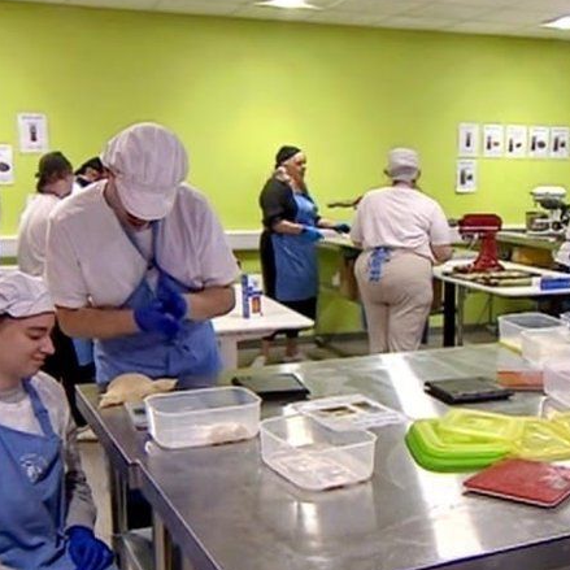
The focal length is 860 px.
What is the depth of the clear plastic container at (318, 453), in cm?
159.1
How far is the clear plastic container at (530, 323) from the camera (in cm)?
259.6
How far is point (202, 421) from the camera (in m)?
1.733
